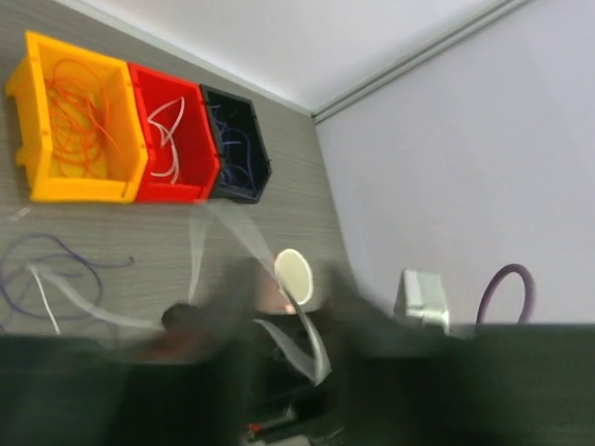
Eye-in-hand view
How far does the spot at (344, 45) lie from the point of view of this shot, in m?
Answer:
0.859 m
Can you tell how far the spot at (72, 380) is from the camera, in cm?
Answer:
5.1 cm
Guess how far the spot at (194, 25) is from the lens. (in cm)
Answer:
71.8 cm
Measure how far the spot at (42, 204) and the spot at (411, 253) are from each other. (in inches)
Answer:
28.1 in
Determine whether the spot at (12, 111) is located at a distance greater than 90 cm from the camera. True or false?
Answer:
false
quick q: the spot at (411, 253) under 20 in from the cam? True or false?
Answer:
false
